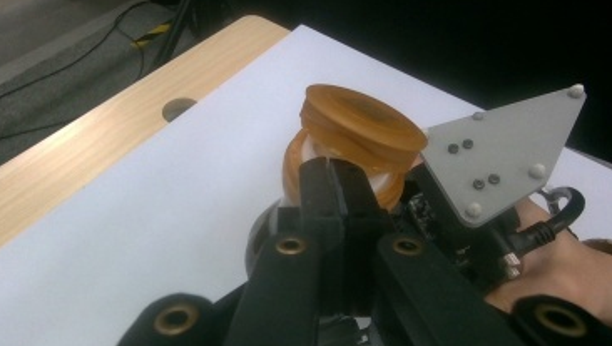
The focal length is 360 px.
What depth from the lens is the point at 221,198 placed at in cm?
36.9

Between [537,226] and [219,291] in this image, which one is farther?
[219,291]

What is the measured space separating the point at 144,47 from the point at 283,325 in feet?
5.783

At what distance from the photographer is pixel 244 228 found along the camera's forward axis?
0.354 m

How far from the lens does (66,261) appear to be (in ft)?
1.011

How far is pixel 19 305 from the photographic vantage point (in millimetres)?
283

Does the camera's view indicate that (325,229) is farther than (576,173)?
No

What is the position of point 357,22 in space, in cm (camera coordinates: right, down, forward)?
(14.3, -42.5, 101.5)

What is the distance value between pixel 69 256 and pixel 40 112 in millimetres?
1254

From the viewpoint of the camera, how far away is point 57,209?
1.098ft

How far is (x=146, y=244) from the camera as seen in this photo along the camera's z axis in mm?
329

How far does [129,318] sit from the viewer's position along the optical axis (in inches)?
11.42

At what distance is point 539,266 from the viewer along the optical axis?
19.8 cm

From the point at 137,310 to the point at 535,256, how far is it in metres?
0.288

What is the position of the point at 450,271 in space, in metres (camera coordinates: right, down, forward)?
(0.026, 0.018, 0.066)

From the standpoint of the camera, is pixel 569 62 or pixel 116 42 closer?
pixel 569 62

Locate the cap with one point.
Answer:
(365, 122)

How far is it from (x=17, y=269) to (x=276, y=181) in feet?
0.806
